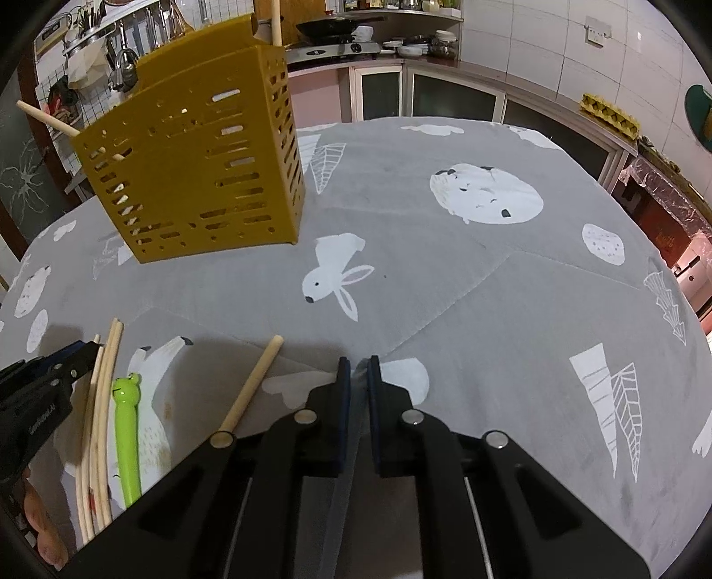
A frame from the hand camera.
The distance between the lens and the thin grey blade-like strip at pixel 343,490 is 9.4cm.
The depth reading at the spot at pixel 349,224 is 18.8cm.
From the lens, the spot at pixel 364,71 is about 92.8cm away.
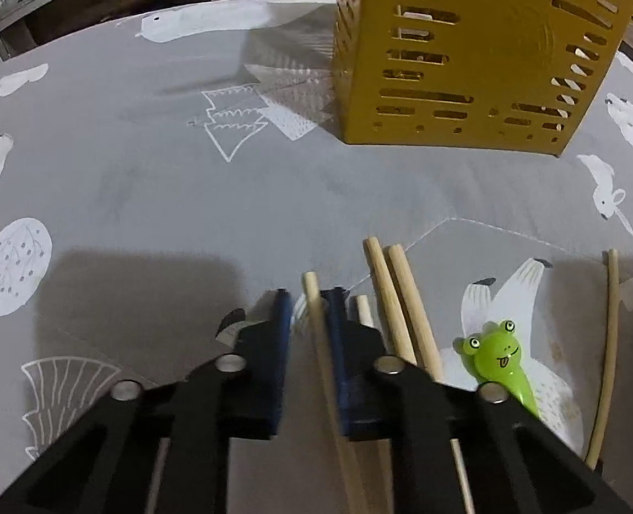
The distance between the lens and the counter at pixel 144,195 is 14.6cm.
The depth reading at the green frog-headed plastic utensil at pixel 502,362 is 10.6cm.
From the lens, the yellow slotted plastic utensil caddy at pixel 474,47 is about 11.7cm away.
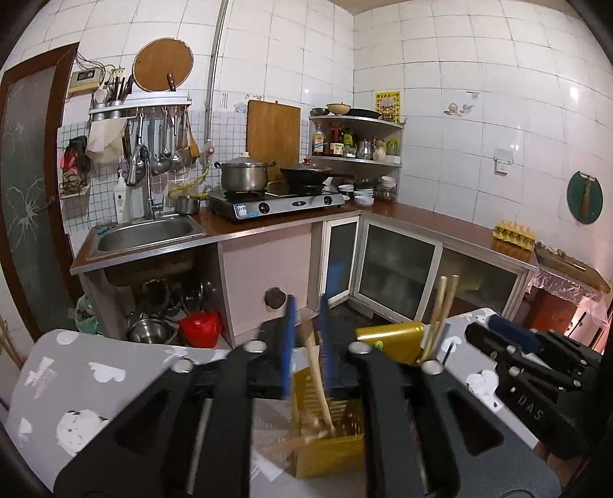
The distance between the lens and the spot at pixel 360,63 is 172.2cm.
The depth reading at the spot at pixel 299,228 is 123.9cm.
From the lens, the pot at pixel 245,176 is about 108.6cm away.
